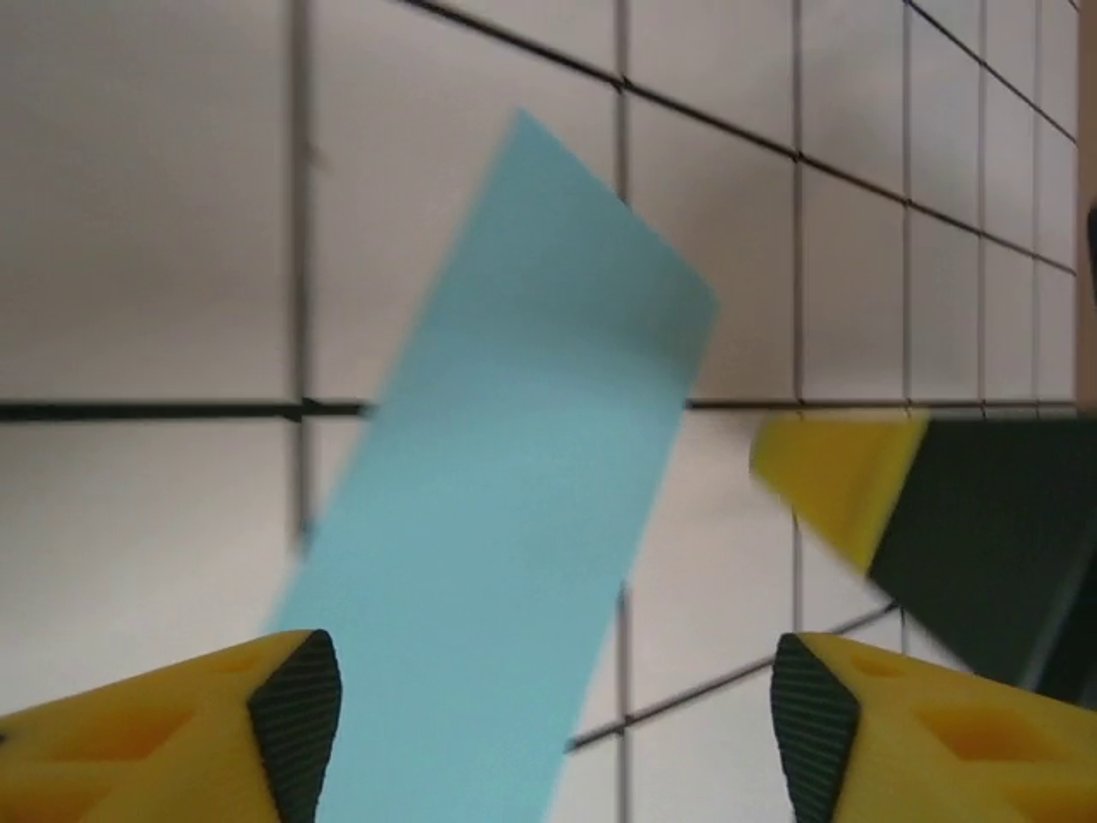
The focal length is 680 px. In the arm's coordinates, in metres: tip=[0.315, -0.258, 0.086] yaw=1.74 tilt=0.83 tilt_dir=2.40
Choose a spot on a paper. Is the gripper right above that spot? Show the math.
Paper: at (477, 535)
Spot straight below the gripper: (329, 570)
Offset right in the image ~ 0.040 m
Offset up in the image ~ 0.003 m
Image right, in the arm's axes = (cos(yaw), sin(yaw)) = (cos(1.74), sin(1.74)) = (-0.168, 0.986)
Image up, in the arm's axes = (-sin(yaw), cos(yaw)) = (-0.986, -0.168)
Move = offset right * image right + offset up * image up = 0.040 * (-0.168, 0.986) + 0.003 * (-0.986, -0.168) = (-0.010, 0.039) m
New position = tip + move = (0.315, -0.258) + (-0.010, 0.039) = (0.305, -0.219) m
Distance to move = sqrt((-0.010)**2 + 0.039**2) = 0.040 m
Lined up (within 0.02 m)? 0.040 >= 0.02, so no
